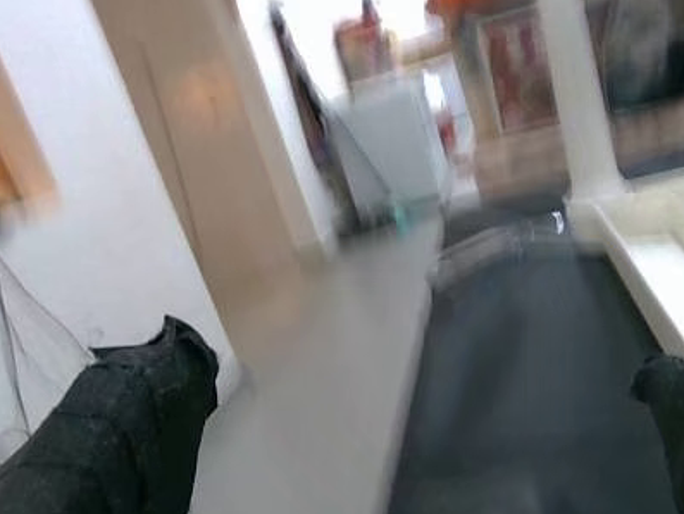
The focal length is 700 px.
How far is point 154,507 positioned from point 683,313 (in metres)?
0.371

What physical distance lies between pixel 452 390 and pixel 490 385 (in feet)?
0.078

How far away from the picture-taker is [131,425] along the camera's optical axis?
0.074 meters

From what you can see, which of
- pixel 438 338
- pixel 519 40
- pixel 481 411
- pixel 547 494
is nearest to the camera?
pixel 547 494

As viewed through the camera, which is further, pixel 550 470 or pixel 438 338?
pixel 438 338

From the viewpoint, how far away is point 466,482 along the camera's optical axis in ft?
1.028

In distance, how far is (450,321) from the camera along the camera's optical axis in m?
0.511

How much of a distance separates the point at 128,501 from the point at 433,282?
555mm

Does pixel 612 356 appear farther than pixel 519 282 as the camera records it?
No

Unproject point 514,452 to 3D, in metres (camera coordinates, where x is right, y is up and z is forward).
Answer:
(0.082, -0.093, 0.324)

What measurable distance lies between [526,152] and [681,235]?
684 millimetres

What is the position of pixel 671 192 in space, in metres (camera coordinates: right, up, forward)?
(0.252, 0.050, 0.522)

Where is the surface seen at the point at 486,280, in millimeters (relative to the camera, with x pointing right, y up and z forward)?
(120, -19, 573)

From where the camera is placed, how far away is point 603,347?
1.282 ft

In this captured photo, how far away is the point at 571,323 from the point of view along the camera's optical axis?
1.444ft

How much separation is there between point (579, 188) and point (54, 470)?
55.4cm

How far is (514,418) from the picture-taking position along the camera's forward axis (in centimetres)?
35.3

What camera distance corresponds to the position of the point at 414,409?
1.316 ft

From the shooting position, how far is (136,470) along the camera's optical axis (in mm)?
74

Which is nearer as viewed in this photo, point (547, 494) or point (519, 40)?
point (547, 494)

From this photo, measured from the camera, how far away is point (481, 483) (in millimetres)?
308

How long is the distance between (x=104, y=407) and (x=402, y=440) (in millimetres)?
315

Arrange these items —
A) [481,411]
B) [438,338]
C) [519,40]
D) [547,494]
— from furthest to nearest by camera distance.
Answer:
1. [519,40]
2. [438,338]
3. [481,411]
4. [547,494]
